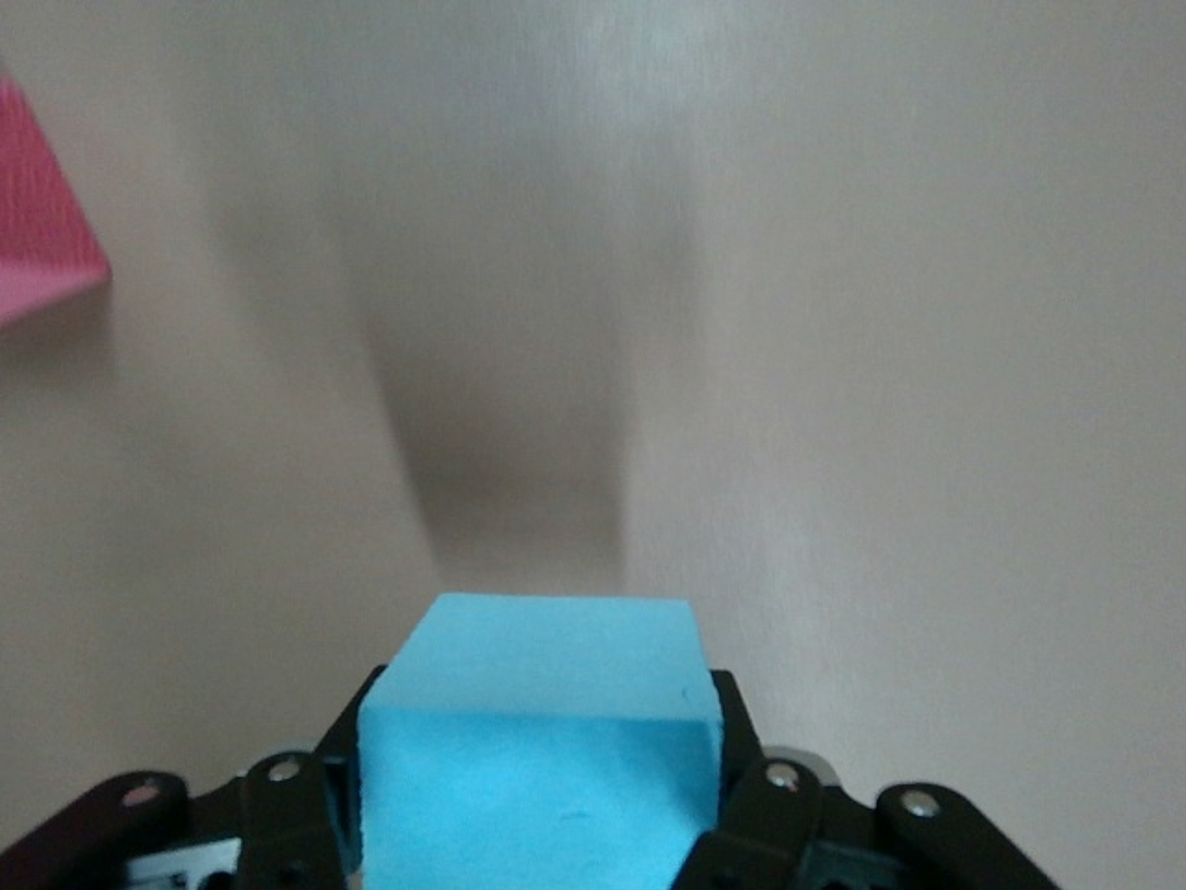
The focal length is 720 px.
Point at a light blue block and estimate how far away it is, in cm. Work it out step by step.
Position in the image: (542, 731)
Opposite edges: (360, 741), (719, 741)
Size in the image = 719 - 360 = 359 px
Physical size ≈ 6.0 cm
Depth = focal length × physical size / size in the image = 720 × 6.0 / 359 = 12.0 cm
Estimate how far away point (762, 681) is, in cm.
25.6
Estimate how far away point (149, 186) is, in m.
0.222
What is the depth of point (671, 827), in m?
0.118
